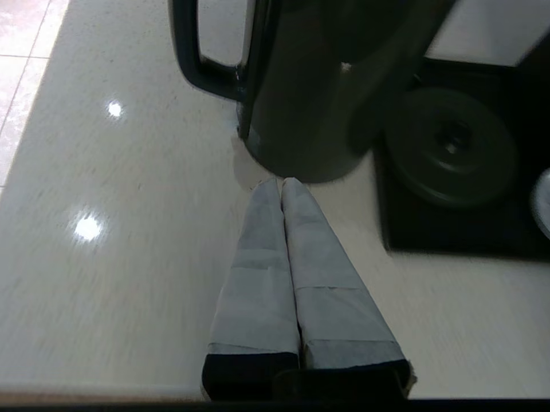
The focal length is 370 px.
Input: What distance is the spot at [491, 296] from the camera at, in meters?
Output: 0.349 m
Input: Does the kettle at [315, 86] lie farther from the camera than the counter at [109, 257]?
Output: No
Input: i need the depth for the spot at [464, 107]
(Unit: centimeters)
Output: 40.8 cm
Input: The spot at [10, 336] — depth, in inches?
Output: 11.0 in
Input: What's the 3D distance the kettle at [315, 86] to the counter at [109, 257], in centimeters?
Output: 22.3 cm
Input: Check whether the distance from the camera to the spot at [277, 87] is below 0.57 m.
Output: Yes
